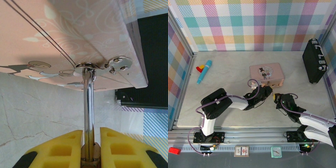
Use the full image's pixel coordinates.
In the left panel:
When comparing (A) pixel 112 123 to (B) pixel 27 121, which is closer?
(B) pixel 27 121

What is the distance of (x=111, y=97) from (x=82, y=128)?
0.594ft

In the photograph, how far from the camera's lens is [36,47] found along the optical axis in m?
0.065

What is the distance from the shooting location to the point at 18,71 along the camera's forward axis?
10.0cm

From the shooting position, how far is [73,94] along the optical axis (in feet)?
0.712

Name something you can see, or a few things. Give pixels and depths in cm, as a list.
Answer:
- hasp [119, 63]: 7.7 cm
- brass padlock [97, 151]: 7.5 cm
- pink tin [49, 28]: 5.1 cm

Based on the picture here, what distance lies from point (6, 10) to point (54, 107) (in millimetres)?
146

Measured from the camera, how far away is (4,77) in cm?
12.1

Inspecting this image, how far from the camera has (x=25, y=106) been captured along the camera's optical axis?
0.139 m

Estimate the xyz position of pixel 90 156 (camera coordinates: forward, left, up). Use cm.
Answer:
(7.1, -0.3, -3.8)

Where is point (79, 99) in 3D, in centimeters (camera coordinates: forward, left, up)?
(23.7, 0.7, -2.7)

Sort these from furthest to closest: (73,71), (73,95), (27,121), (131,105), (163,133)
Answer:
(163,133) → (131,105) → (73,95) → (27,121) → (73,71)

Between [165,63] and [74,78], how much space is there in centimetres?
35.8

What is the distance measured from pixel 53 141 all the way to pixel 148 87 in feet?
1.216

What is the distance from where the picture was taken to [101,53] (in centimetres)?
6.8

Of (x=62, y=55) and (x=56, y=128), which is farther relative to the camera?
(x=56, y=128)

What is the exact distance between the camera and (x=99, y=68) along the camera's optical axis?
0.086 meters

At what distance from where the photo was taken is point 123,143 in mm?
70
